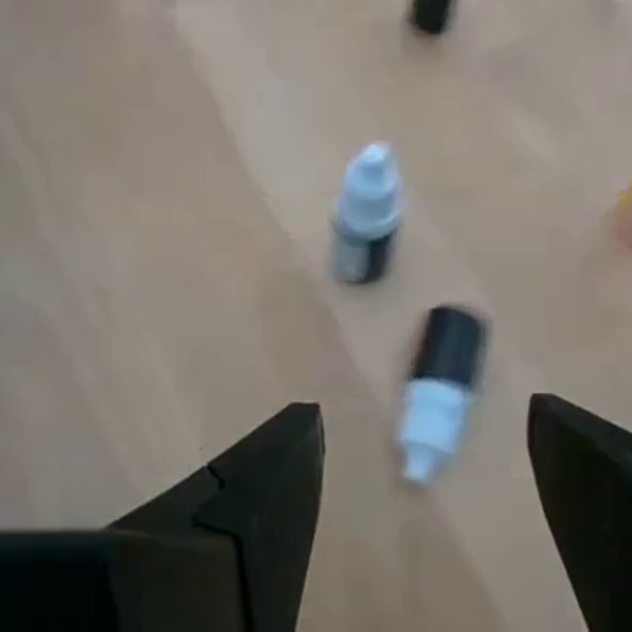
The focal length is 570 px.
- If a loop walks image rows from top to bottom, which of the toppled bottle at pixel 436,390 or the upright black-and-white bottle at pixel 369,215 does it hit first?
- the upright black-and-white bottle
- Which side should I shove the toppled bottle at pixel 436,390 from, left or right, so it slides out of the frame across the closer side edge?
- left
